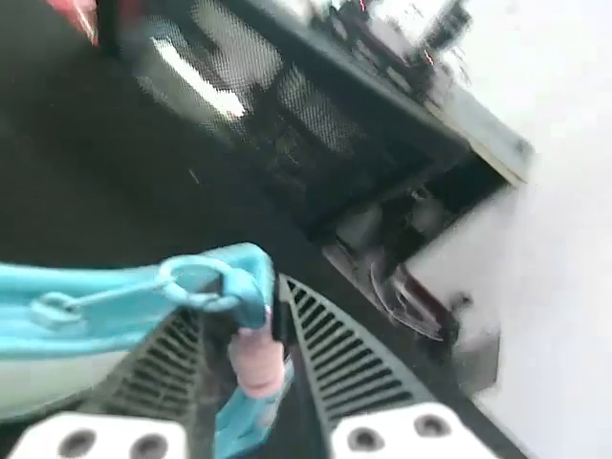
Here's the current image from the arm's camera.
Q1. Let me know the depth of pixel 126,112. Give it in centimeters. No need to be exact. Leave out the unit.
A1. 49

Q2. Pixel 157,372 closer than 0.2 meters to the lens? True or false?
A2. True.

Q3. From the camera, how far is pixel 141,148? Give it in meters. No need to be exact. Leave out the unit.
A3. 0.46

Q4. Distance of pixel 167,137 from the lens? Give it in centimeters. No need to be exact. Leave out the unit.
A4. 50

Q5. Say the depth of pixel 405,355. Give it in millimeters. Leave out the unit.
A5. 448

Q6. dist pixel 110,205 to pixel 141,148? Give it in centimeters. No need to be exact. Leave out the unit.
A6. 9

